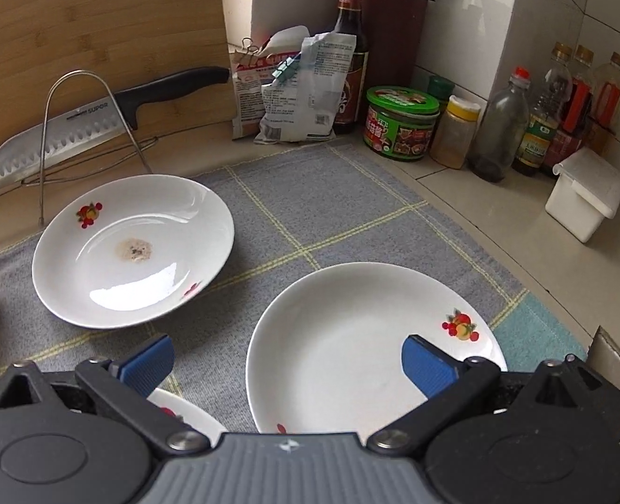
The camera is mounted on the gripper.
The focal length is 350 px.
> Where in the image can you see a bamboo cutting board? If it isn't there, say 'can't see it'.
(x=72, y=51)
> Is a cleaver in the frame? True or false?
True.
